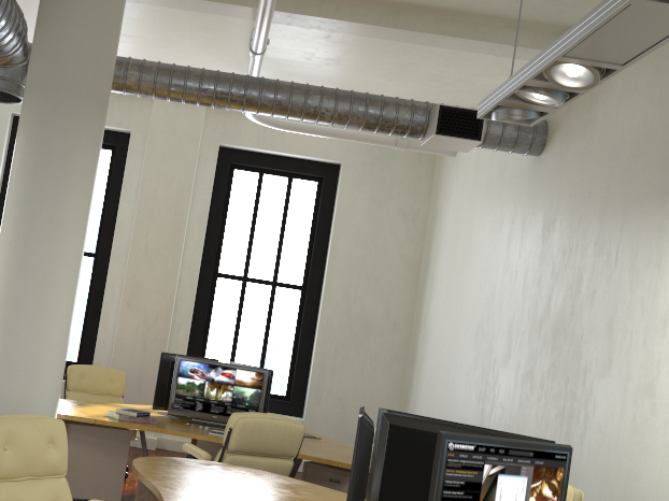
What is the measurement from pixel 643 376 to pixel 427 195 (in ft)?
22.0

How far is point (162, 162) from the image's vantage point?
11.8 m

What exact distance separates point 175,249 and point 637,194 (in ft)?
21.4

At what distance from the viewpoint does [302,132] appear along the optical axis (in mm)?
11301

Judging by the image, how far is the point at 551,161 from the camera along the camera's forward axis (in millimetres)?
8256

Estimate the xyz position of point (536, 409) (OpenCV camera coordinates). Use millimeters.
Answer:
(1512, 1216, 7636)

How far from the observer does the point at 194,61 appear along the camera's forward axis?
10.4m

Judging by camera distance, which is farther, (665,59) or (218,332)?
(218,332)

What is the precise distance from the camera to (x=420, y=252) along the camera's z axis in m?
12.4

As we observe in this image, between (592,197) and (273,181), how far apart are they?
525 inches

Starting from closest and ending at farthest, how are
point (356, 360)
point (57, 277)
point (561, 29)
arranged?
point (57, 277) → point (561, 29) → point (356, 360)

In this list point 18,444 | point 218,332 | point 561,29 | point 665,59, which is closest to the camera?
point 18,444

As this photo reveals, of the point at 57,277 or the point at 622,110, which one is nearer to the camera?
the point at 57,277

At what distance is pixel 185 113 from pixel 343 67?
277 centimetres

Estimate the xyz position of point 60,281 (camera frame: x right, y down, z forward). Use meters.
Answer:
(-1.59, 0.18, 5.40)

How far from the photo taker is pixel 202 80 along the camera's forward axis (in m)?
8.09

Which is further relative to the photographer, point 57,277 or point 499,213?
point 499,213

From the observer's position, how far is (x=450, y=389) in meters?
10.1

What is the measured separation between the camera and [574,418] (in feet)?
22.6

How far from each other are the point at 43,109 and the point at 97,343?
22.3 feet

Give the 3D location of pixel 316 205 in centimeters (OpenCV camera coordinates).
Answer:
(-25, -58, 1263)

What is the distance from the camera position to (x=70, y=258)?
5.45 meters

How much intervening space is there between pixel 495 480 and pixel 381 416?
904 millimetres
